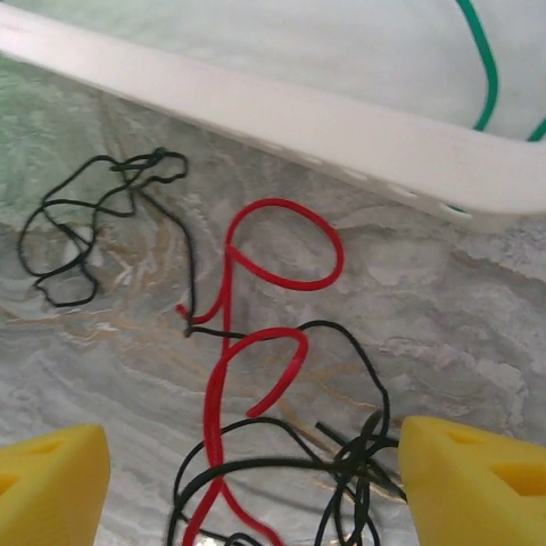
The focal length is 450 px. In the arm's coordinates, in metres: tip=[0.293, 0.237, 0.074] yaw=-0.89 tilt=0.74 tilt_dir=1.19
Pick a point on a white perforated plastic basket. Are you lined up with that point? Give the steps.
White perforated plastic basket: pixel (480, 181)
Going straight down, the gripper lands at: (324, 410)
Error right in the image ≈ 0.046 m
Error up in the image ≈ 0.040 m
Image right, in the arm's axes = (cos(yaw), sin(yaw)) = (cos(-0.89), sin(-0.89)) = (0.629, -0.777)
Image up, in the arm's axes = (-sin(yaw), cos(yaw)) = (0.777, 0.629)
Move = error right × image right + error up × image up = 0.046 × (0.629, -0.777) + 0.040 × (0.777, 0.629) = (0.060, -0.011) m
Target = tip + move = (0.293, 0.237) + (0.060, -0.011) = (0.353, 0.226) m
Distance to move = √(0.060² + (-0.011)²) = 0.061 m
Lined up (within 0.02 m)? 0.061 ≥ 0.02, so no
